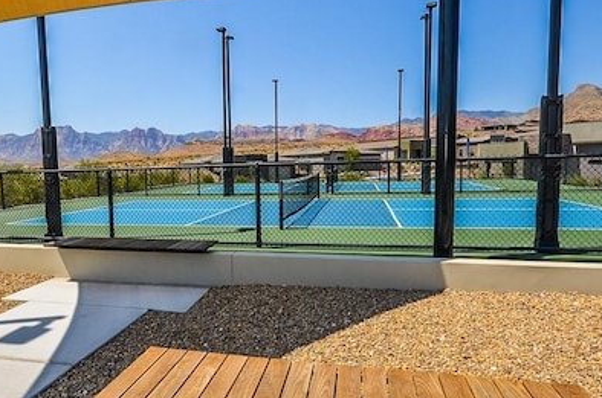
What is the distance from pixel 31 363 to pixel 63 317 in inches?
41.6

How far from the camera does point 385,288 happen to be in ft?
17.3

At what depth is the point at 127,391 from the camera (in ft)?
7.77

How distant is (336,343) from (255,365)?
1.28 metres

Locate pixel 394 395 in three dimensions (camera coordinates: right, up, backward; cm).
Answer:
(47, -102, -248)

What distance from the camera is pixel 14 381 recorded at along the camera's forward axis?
3173 millimetres

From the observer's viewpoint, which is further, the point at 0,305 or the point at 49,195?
the point at 49,195

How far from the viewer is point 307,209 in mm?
12826

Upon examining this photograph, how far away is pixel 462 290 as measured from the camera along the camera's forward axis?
17.0 feet

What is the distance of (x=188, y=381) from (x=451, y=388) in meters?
1.41

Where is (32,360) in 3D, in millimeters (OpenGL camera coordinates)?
(-2169, -1311, -3527)

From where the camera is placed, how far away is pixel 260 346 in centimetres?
385

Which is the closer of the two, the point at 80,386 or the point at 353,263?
the point at 80,386

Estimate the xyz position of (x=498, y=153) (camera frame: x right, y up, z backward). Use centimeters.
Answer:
(1702, 400, -4296)

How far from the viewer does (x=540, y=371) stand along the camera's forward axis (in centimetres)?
348

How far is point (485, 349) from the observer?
3.81m

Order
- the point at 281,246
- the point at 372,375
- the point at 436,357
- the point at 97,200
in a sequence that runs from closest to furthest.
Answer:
the point at 372,375
the point at 436,357
the point at 281,246
the point at 97,200

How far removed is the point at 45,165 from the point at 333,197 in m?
11.0

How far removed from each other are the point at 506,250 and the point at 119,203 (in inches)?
518

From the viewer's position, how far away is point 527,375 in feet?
11.2

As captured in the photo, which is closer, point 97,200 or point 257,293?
point 257,293

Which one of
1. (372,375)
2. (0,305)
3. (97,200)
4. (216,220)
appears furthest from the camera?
(97,200)

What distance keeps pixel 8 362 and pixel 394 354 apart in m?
3.07
